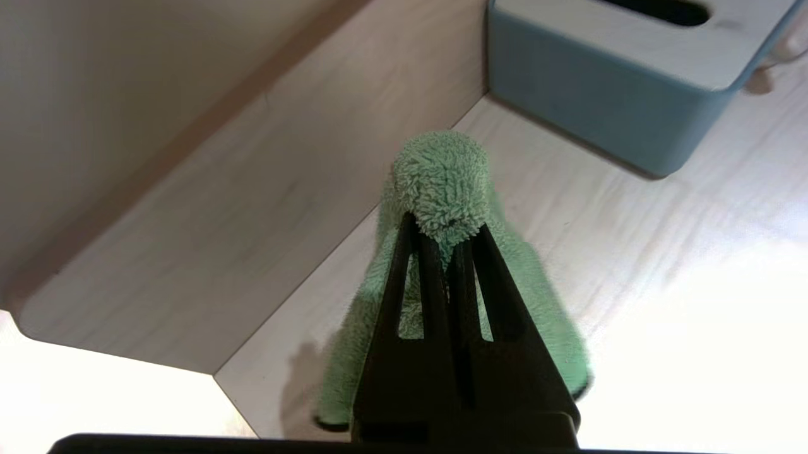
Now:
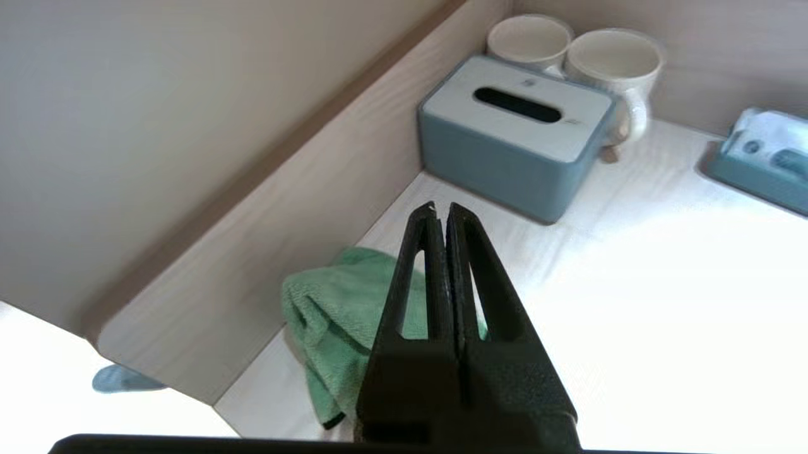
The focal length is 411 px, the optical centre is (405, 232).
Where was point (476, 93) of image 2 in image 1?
out of view
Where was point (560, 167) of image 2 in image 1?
[700, 97]
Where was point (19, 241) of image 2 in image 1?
out of view
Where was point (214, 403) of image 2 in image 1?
[215, 373]
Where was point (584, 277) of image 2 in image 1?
[702, 258]
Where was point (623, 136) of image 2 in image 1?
[795, 54]
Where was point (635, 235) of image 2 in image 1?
[787, 203]
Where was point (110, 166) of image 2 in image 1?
out of view
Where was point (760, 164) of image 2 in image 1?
out of view
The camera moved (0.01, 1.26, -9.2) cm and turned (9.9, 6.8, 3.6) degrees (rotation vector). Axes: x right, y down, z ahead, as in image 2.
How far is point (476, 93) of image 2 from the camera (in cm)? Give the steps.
Same point in image 1: out of view, so can't triangulate
Estimated depth ~ 40.9 cm
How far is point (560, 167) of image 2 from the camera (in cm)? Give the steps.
Same point in image 1: (700, 97)
Lens distortion: small
With the camera's turn undone = (700, 97) rotated by (-9.9, -6.8, -3.6) degrees = (616, 164)
Shift in x = 616 - 560 = 56 px
Pixels from centre = 616 - 405 = 211 px
Depth = (focal length * move right - pixels from centre * move ahead) / shift = (411 * 0.01 - 211 * (-9.2)) / 56 = (4.11 - (-1941.2)) / 56 = 1945.31 / 56 = 34.7 cm
